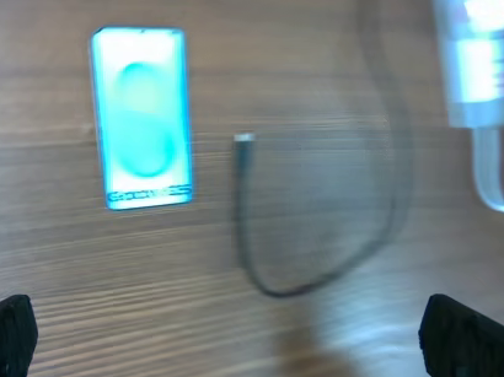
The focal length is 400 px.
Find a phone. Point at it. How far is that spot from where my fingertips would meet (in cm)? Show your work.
Where the fingertips would meet: at (227, 316), depth: about 9.5 cm
Phone: at (139, 58), depth: about 32.4 cm
Forward = object depth - fingertip depth = 32.4 - 9.5 = 22.9 cm
Right of the fingertips: about -7.4 cm
Down from the fingertips: about -12.9 cm
Distance = sqrt(forward^2 + right^2 + down^2) = sqrt(22.9^2 + (-7.4)^2 + (-12.9)^2) = 27.3 cm
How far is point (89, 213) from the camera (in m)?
0.326
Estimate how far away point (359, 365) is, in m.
0.443
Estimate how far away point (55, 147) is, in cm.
31.4
